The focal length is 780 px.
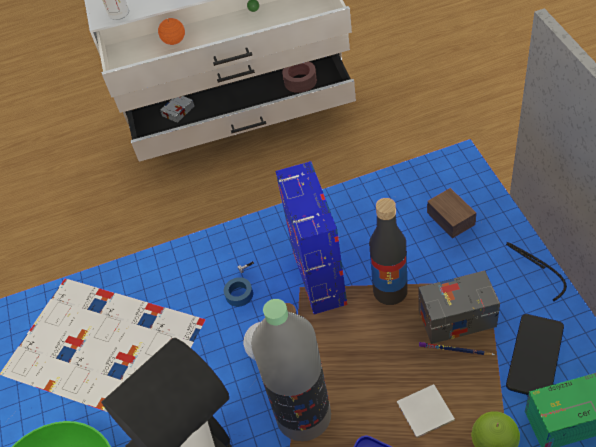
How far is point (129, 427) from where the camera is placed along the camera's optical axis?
84.7cm

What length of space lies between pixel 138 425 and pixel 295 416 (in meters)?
0.34

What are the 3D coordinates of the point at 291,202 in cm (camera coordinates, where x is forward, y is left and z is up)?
(123.2, 1.0, 3.3)

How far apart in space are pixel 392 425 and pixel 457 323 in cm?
19.4

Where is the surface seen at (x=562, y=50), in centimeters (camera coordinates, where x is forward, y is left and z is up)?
(133.5, -45.3, 29.6)

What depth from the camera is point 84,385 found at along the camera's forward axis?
4.323 feet

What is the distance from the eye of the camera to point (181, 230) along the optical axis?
250.1 cm

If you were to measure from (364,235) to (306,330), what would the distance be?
438 millimetres

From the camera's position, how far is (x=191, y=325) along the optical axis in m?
1.37

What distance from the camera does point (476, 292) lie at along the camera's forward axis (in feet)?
4.10

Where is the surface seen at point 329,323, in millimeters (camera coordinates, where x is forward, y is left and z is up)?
(1334, -54, -171)

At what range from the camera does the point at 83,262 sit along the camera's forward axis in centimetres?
246.8

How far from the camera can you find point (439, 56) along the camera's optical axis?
287.4cm

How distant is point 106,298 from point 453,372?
631 mm

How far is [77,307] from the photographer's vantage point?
142.1cm

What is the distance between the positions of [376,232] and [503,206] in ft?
1.12

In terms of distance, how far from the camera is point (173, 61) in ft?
7.50
